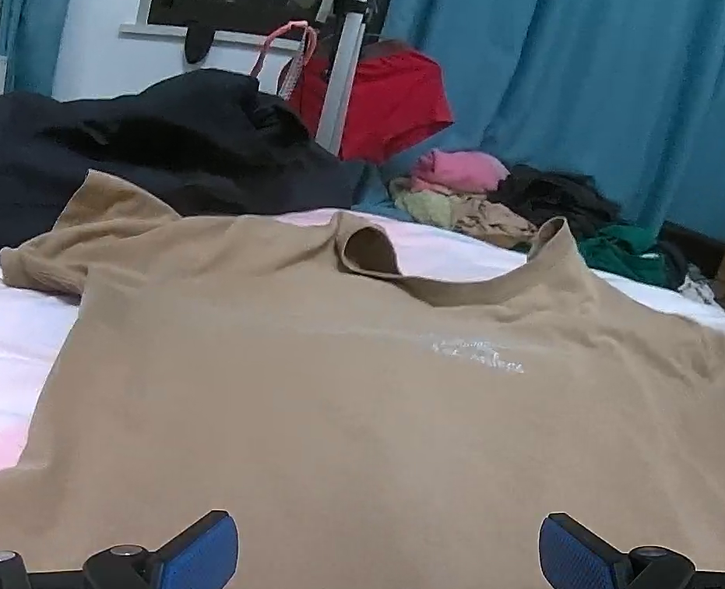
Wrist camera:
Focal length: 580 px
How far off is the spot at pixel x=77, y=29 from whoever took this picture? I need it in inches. The camera is 65.8 inches from the spot at pixel x=77, y=29.
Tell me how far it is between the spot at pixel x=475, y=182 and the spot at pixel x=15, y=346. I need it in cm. roughly 133.5 centimeters
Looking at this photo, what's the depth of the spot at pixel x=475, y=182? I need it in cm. That's 149.7 centimeters.
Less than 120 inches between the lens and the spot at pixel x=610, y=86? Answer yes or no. yes
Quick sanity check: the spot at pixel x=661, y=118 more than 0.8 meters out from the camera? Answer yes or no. yes
